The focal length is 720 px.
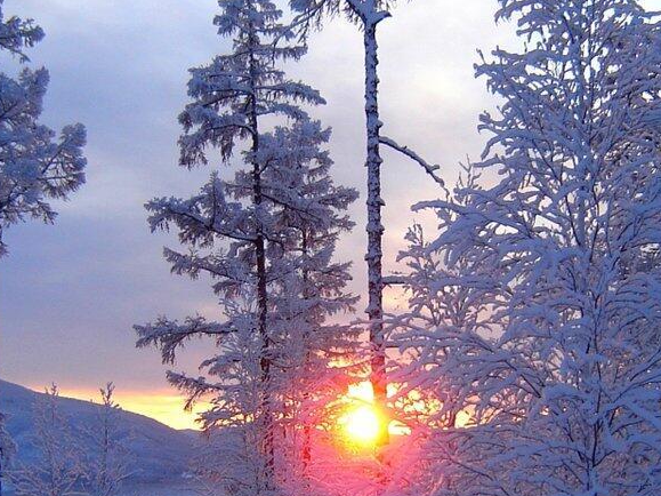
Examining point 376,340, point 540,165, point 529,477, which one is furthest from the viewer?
point 376,340

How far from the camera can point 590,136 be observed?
7007mm

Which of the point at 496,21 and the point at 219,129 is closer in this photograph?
the point at 496,21

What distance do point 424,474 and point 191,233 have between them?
1292 centimetres

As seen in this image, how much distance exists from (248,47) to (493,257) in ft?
45.3

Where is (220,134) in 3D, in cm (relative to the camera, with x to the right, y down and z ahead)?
(-276, -282, 1918)

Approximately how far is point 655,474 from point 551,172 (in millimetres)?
2956

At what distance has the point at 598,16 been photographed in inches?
280

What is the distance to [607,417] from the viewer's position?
588 cm

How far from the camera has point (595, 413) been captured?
18.6 feet

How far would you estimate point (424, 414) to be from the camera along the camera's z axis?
805 cm

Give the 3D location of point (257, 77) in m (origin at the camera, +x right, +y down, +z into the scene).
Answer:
(-1.80, -4.22, 19.13)

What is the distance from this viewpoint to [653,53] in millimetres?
6690

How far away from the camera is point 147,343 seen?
18.0 m

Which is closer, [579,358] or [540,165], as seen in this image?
[579,358]

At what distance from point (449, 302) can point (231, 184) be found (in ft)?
32.2

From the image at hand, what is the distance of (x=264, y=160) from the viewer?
1878cm

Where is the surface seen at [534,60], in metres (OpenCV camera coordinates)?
(1.99, -1.77, 7.16)

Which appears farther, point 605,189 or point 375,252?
point 375,252

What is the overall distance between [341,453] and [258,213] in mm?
9754

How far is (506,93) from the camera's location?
7114 millimetres

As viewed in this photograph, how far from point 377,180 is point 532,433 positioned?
18.1 ft

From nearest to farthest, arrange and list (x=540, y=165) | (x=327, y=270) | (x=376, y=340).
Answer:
(x=540, y=165) → (x=376, y=340) → (x=327, y=270)
